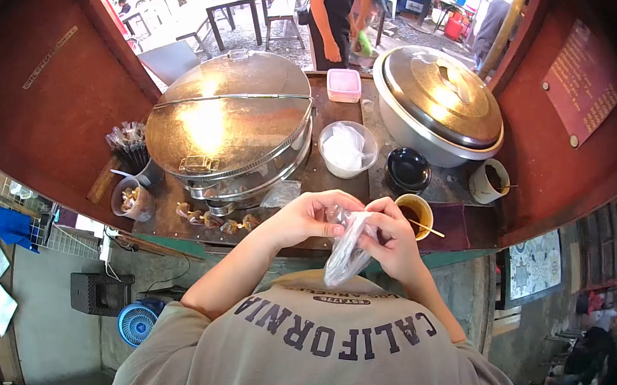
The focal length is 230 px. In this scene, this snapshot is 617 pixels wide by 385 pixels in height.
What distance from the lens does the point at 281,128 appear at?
1.432 feet

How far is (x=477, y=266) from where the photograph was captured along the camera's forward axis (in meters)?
0.819

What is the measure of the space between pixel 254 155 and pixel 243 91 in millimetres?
184

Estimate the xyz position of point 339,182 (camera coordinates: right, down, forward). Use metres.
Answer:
(0.082, -0.026, 0.610)

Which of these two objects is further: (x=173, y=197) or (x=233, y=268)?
(x=173, y=197)

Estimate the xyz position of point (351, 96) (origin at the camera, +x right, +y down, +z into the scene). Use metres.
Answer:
(0.140, -0.308, 0.695)

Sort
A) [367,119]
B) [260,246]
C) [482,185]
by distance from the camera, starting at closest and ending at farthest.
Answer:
[260,246]
[482,185]
[367,119]

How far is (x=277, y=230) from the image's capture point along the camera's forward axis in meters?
0.316

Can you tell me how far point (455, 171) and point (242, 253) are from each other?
0.632 meters

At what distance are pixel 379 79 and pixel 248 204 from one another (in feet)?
1.541

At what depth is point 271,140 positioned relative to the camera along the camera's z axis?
1.398 ft

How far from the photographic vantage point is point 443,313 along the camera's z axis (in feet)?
0.958

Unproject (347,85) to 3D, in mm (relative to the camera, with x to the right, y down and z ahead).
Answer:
(127, -344, 684)

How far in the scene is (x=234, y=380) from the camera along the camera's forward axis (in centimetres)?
13.7

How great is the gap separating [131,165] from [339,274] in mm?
616

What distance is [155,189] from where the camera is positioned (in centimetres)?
60.8

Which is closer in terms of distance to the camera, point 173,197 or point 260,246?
point 260,246

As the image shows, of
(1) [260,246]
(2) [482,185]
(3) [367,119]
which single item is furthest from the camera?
(3) [367,119]

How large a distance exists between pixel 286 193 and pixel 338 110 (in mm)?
398

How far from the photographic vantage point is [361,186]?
0.605 meters

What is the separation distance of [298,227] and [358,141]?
0.330 m

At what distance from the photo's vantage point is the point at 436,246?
524 millimetres

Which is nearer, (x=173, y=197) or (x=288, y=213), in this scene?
(x=288, y=213)
